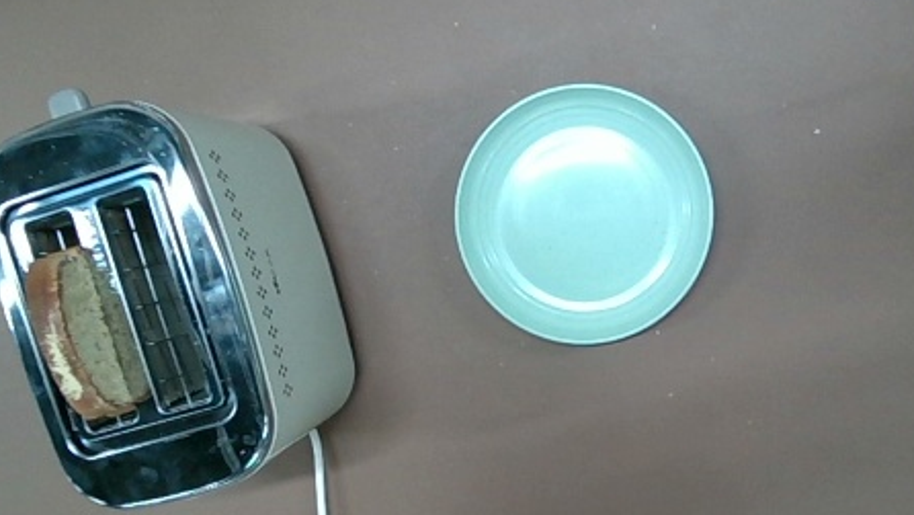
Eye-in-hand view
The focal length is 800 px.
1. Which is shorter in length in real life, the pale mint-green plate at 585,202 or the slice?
The slice
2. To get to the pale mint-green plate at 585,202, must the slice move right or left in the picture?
Right
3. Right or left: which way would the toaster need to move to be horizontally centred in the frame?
Right
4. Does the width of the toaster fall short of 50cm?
Yes
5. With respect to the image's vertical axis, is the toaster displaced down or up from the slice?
Up
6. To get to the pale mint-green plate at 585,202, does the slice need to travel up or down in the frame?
Up
